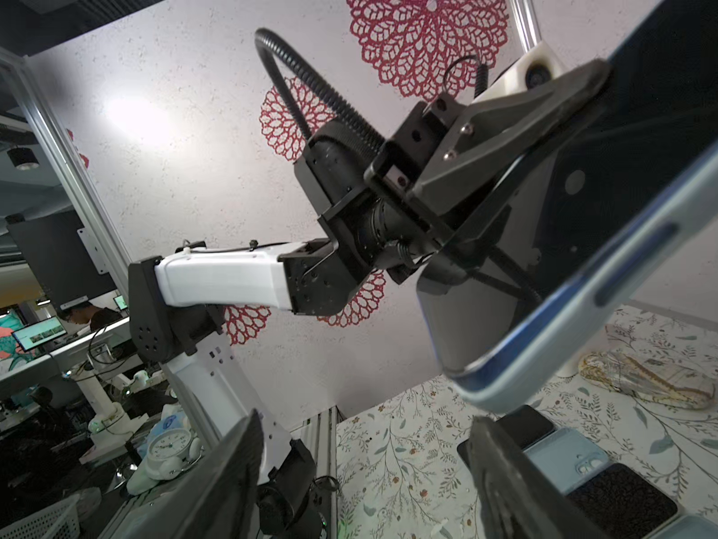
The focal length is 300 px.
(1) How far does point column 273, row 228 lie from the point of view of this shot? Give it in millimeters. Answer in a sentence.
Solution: In camera coordinates, point column 273, row 228 has a depth of 701 millimeters.
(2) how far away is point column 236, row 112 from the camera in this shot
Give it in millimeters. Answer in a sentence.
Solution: Point column 236, row 112 lies at roughly 657 millimeters from the camera.
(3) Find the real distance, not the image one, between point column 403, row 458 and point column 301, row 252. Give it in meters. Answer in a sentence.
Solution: As the crow flies, point column 403, row 458 to point column 301, row 252 is 0.432 meters.
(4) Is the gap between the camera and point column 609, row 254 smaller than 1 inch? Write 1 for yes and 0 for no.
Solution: 0
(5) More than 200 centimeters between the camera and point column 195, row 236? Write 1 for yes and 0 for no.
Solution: 0
